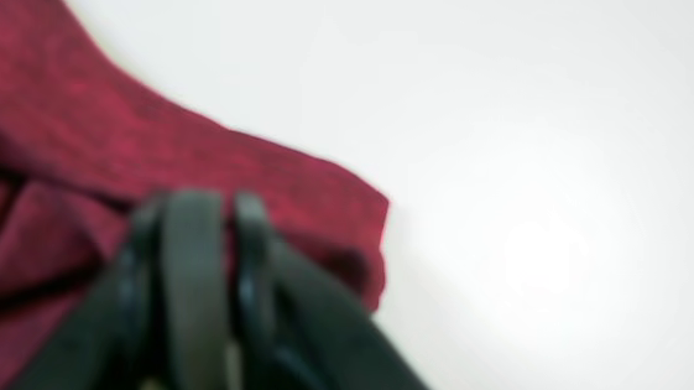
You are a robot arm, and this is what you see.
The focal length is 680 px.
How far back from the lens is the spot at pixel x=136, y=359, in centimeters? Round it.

8cm.

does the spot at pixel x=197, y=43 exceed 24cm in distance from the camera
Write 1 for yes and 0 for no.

0

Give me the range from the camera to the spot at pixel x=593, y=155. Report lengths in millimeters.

168mm.

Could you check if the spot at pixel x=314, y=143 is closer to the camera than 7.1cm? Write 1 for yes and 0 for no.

0

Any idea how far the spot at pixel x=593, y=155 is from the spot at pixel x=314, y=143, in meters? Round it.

0.06m.

